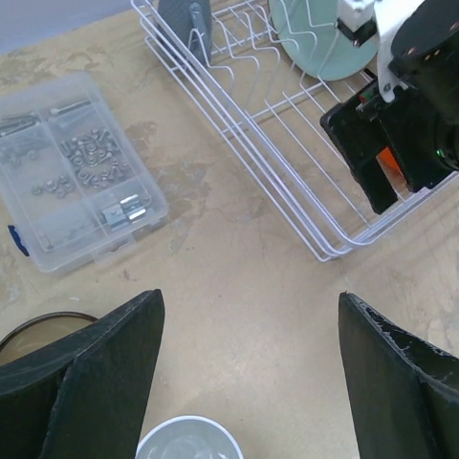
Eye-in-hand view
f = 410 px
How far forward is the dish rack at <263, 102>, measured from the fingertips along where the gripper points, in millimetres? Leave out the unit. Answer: 409
